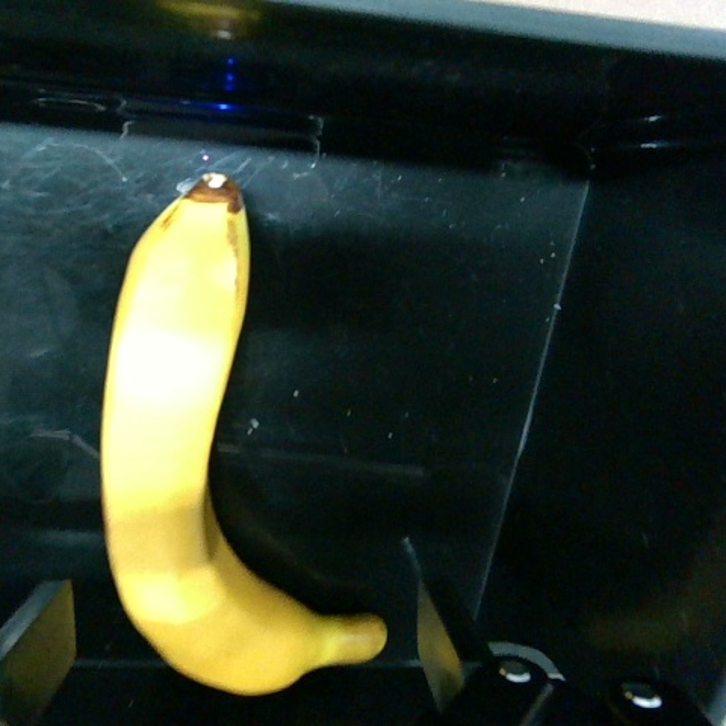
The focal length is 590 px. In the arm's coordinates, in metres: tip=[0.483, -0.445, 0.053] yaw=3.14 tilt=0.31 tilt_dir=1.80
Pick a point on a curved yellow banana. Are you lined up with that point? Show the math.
Curved yellow banana: at (218, 623)
Spot straight below the gripper: (245, 479)
Offset right in the image ≈ -0.012 m
Offset up in the image ≈ -0.033 m
Image right, in the arm's axes = (cos(yaw), sin(yaw)) = (cos(3.14), sin(3.14)) = (-1.000, 0.002)
Image up, in the arm's axes = (-sin(yaw), cos(yaw)) = (-0.002, -1.000)
Move = offset right × image right + offset up × image up = -0.012 × (-1.000, 0.002) + (-0.033) × (-0.002, -1.000) = (0.012, 0.033) m
New position = tip + move = (0.483, -0.445) + (0.012, 0.033) = (0.495, -0.412) m
Distance to move = √(0.012² + 0.033²) = 0.035 m
Lined up (within 0.02 m)? 0.035 ≥ 0.02, so no
